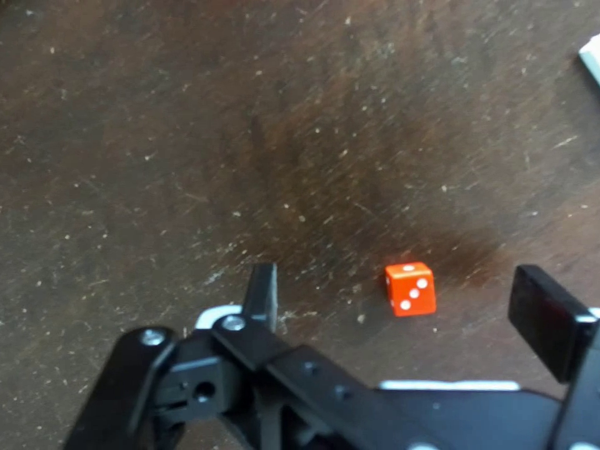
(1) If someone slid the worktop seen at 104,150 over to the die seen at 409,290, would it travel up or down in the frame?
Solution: down
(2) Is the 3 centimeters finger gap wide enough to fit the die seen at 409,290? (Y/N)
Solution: Y
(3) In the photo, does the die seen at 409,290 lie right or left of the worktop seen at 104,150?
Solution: right
